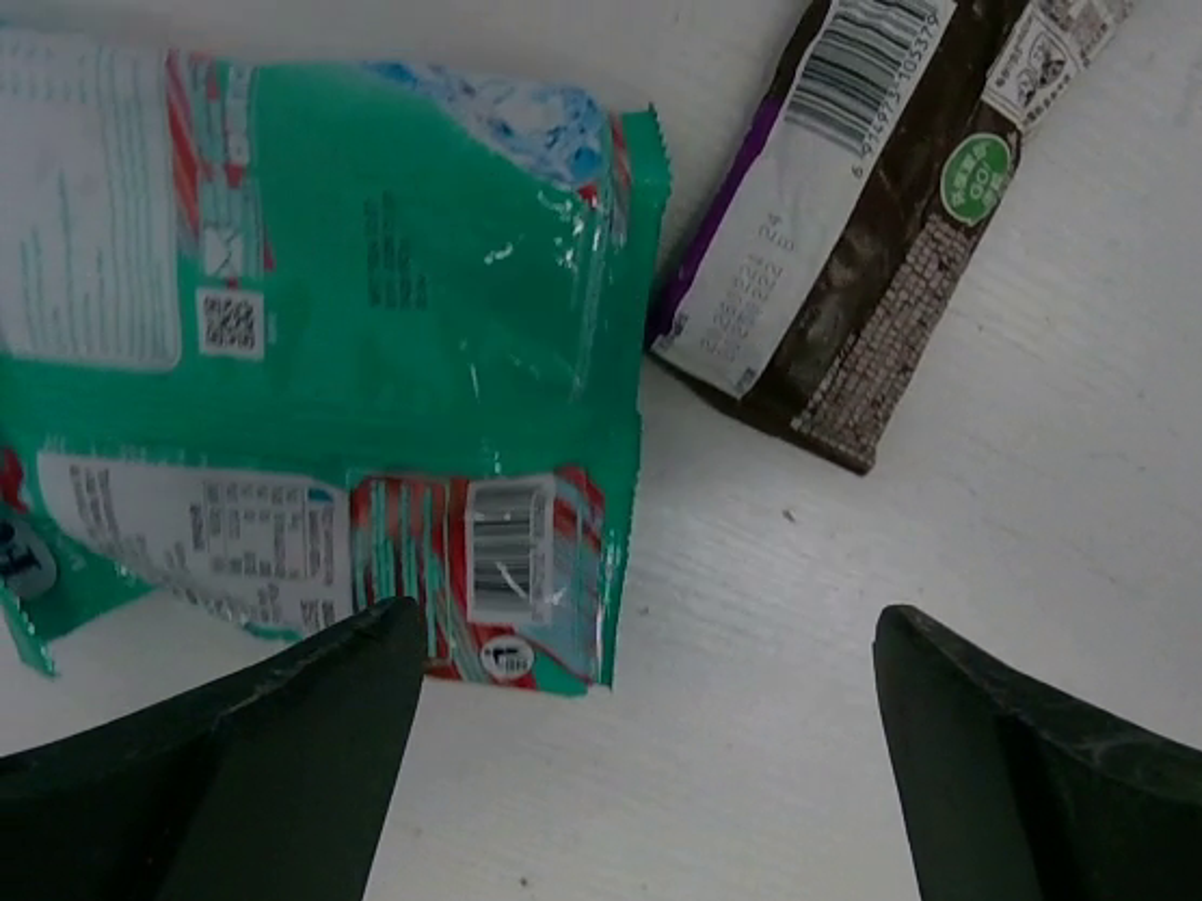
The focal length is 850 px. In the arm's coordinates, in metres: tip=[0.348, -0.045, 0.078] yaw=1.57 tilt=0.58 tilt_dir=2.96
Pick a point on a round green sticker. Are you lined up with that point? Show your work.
Round green sticker: at (978, 171)
Spot straight below the gripper: (631, 541)
Offset right in the image ≈ 0.069 m
Offset up in the image ≈ 0.077 m
Image right, in the arm's axes = (cos(yaw), sin(yaw)) = (cos(1.57), sin(1.57)) = (0.001, 1.000)
Image up, in the arm's axes = (-sin(yaw), cos(yaw)) = (-1.000, 0.001)
Move = offset right × image right + offset up × image up = 0.069 × (0.001, 1.000) + 0.077 × (-1.000, 0.001) = (-0.077, 0.069) m
Goal = tip + move = (0.348, -0.045) + (-0.077, 0.069) = (0.271, 0.024) m
Distance to move = √((-0.077)² + 0.069²) = 0.103 m
Lined up (within 0.02 m)? 0.103 ≥ 0.02, so no
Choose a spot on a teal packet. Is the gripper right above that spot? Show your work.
Teal packet: at (325, 303)
Spot straight below the gripper: (631, 541)
Offset right in the image ≈ -0.056 m
Offset up in the image ≈ 0.053 m
Image right, in the arm's axes = (cos(yaw), sin(yaw)) = (cos(1.57), sin(1.57)) = (0.001, 1.000)
Image up, in the arm's axes = (-sin(yaw), cos(yaw)) = (-1.000, 0.001)
Move = offset right × image right + offset up × image up = -0.056 × (0.001, 1.000) + 0.053 × (-1.000, 0.001) = (-0.053, -0.056) m
Goal = tip + move = (0.348, -0.045) + (-0.053, -0.056) = (0.295, -0.101) m
Distance to move = √((-0.053)² + (-0.056)²) = 0.077 m
Lined up (within 0.02 m)? 0.077 ≥ 0.02, so no
